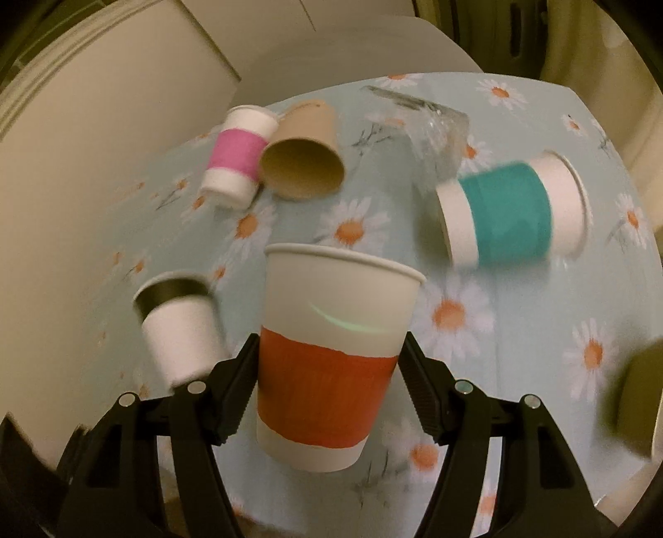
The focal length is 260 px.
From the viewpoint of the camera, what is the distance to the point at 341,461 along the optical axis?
0.089m

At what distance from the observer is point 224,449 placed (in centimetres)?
17.5

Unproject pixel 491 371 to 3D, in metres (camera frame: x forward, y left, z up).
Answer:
(0.134, -0.108, -0.064)

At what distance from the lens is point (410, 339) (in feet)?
0.330

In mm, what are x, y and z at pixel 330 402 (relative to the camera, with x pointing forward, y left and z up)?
(83, -1, -45)

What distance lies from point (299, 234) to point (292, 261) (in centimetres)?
13.1

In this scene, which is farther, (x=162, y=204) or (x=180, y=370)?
(x=162, y=204)

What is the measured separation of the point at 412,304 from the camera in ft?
0.317

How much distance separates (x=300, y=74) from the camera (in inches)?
15.12

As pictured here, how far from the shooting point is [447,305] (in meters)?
0.158

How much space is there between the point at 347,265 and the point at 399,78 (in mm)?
302

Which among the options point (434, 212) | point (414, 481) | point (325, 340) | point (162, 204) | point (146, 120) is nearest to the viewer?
point (325, 340)

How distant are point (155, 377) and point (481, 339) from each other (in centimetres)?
32.1

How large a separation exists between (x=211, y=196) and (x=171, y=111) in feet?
3.058

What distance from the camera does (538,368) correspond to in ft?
0.396

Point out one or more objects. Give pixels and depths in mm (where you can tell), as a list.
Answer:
- teal-banded cup (514, 213): 105 mm
- red-banded cup (332, 364): 82 mm
- clear plastic cup (435, 128)

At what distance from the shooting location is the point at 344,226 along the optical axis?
0.663 ft

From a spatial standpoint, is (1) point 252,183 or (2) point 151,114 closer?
(1) point 252,183
